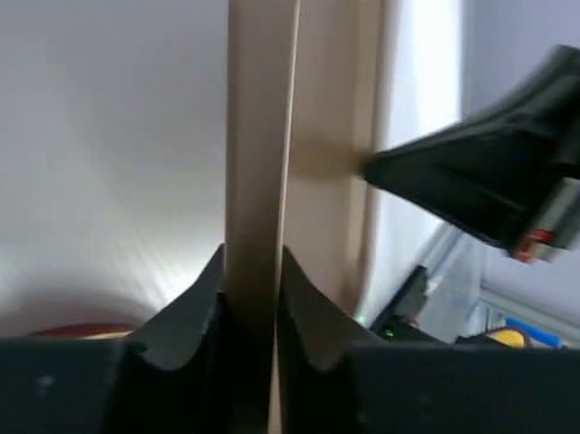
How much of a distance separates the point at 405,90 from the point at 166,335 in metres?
0.381

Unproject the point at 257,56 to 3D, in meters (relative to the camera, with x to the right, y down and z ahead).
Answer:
(-0.006, -0.029, 0.085)

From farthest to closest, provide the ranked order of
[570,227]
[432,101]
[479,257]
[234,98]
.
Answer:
1. [479,257]
2. [432,101]
3. [570,227]
4. [234,98]

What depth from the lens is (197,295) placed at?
0.324 feet

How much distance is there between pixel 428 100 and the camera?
45.8 cm

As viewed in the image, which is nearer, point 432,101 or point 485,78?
point 432,101

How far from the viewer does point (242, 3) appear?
83 millimetres

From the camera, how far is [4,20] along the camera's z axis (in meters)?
0.160

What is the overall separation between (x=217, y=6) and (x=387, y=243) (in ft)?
1.040

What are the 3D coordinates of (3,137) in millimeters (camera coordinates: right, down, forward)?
(-109, -30, 173)

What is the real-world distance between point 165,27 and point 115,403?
21.2 cm

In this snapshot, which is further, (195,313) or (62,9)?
(62,9)

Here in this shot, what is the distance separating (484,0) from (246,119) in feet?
1.826

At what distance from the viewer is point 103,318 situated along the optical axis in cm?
24.0

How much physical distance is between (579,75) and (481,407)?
0.758ft

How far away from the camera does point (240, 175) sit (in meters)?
0.090

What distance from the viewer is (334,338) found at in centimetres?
7.8

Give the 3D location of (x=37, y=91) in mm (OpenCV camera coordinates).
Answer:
(-99, -49, 177)

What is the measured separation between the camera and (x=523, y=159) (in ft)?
0.759

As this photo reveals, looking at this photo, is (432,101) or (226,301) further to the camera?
(432,101)

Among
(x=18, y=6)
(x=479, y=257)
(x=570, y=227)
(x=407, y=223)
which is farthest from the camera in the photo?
(x=479, y=257)

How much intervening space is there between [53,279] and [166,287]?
0.070 meters

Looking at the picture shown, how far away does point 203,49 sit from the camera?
9.18 inches
